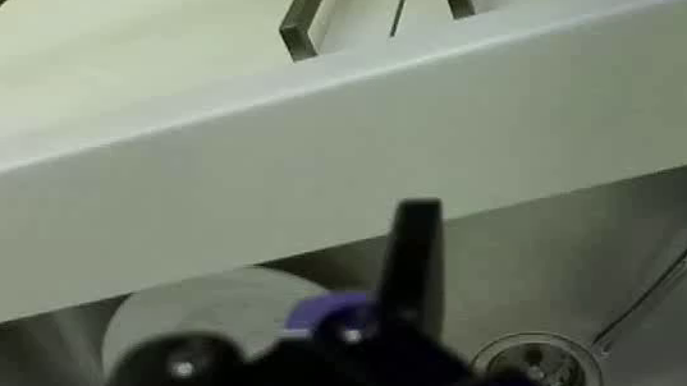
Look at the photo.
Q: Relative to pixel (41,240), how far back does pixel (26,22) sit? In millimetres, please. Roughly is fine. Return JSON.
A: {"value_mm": 352}
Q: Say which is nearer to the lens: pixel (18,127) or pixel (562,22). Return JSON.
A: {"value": "pixel (562,22)"}
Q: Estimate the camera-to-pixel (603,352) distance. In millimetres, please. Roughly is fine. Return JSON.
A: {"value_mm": 765}
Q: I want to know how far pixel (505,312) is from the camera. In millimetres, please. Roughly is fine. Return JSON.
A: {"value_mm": 758}
